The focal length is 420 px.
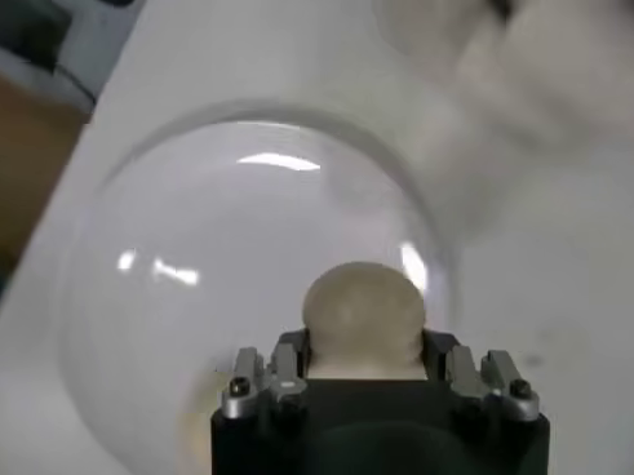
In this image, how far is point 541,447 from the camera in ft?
0.432

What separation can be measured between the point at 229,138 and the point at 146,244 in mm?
112

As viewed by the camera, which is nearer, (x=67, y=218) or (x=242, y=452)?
(x=242, y=452)

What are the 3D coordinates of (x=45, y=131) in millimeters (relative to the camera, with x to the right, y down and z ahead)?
(-661, -261, 1076)

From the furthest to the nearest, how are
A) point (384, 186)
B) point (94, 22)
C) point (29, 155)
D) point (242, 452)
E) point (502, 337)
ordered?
1. point (29, 155)
2. point (94, 22)
3. point (502, 337)
4. point (384, 186)
5. point (242, 452)

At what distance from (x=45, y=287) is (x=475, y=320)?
375 millimetres

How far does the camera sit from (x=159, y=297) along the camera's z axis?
1.200 ft

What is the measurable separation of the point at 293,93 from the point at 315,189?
0.085m

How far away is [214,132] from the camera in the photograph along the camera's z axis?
33.8 cm

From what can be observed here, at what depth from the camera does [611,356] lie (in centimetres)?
39.3

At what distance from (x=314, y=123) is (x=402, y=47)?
4.04 inches

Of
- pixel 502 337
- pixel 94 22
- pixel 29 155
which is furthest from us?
pixel 29 155

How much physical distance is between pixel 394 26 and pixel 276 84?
4.53 inches

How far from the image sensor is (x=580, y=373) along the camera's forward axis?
15.49 inches

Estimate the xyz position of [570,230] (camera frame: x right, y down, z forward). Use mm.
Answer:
(240, -7, 384)

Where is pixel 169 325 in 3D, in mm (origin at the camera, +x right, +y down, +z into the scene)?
(-125, 75, 369)

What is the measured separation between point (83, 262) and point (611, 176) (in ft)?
1.558

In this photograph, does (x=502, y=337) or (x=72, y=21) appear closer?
(x=502, y=337)

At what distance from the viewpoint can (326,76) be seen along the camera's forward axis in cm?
36.5

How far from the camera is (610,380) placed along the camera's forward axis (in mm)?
394

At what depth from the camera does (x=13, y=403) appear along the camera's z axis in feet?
1.206

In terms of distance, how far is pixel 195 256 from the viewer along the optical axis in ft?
1.196

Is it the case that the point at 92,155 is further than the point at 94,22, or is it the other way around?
the point at 94,22
